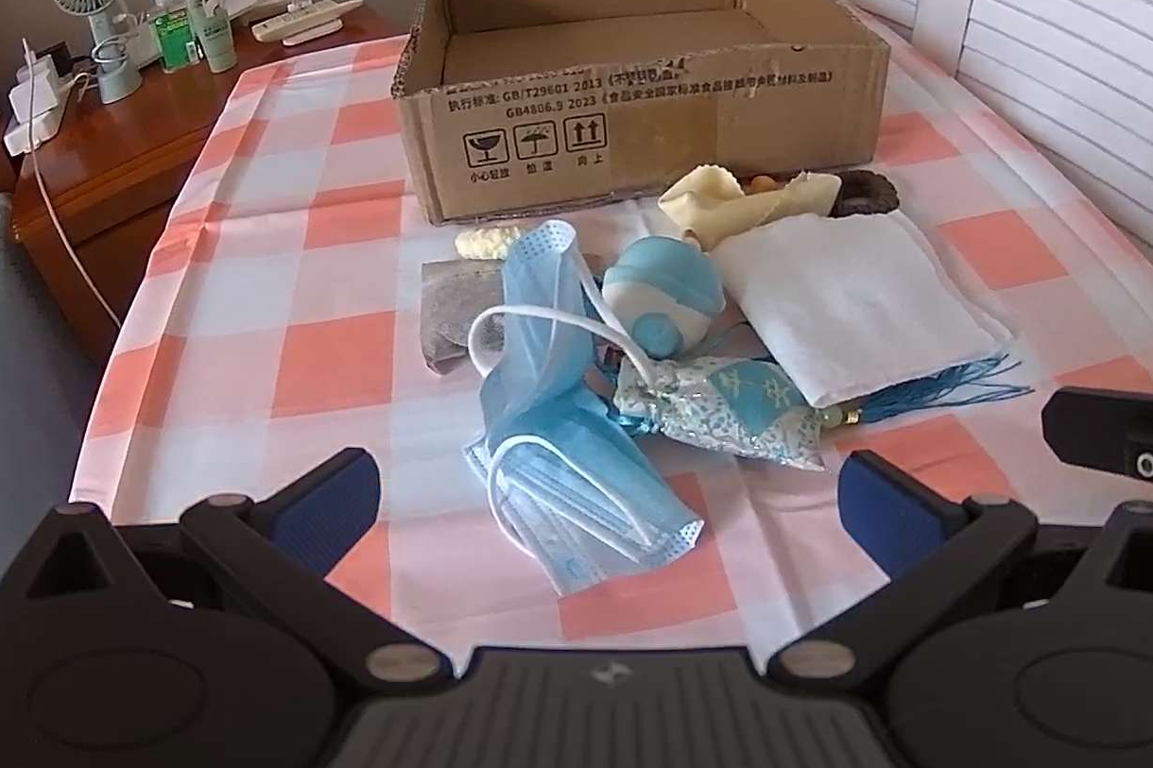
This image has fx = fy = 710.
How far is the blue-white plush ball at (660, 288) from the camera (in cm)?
27.7
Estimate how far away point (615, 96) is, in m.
0.330
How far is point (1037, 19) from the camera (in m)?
0.447
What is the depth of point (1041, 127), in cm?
48.7
